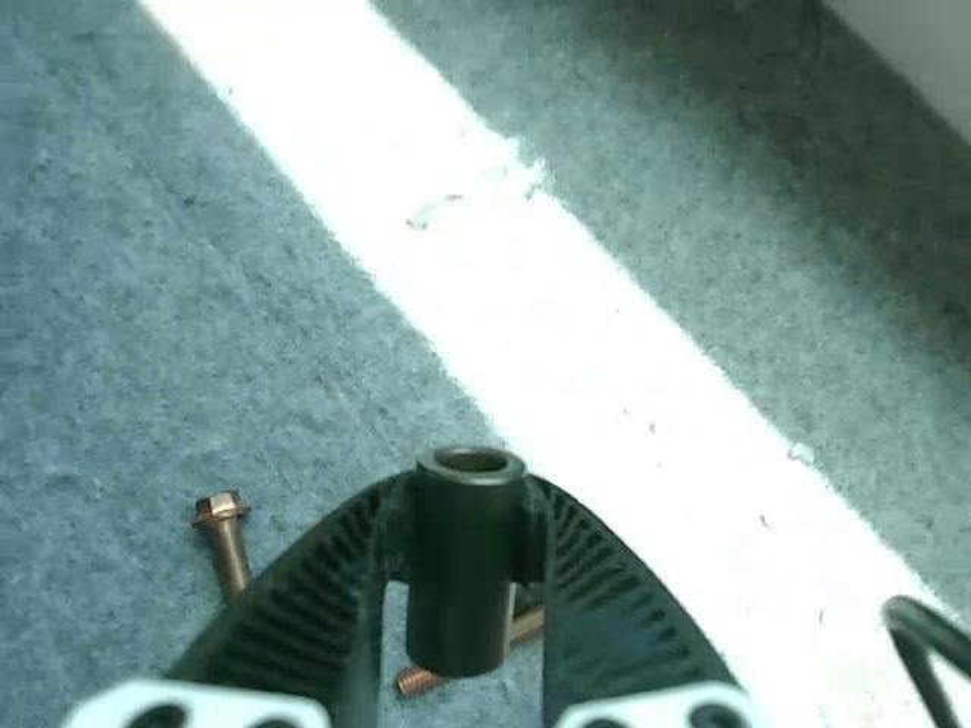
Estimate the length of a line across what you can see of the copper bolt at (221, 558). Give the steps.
Real span ≈ 3.9 cm
Endpoints: (220, 493), (223, 596)
Span in the image = √((223 − 220)² + (596 − 493)²) = 103 px
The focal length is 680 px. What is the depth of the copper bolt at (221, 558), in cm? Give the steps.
Distance = focal length × real span / span in the image = 680 × 3.9 / 103 = 25.7 cm
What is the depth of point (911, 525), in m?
0.29
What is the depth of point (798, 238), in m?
0.31
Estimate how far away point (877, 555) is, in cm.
28.4
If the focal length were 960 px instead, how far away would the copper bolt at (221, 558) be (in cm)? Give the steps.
Distance = focal length × real span / span in the image = 960 × 3.9 / 103 = 36.3 cm
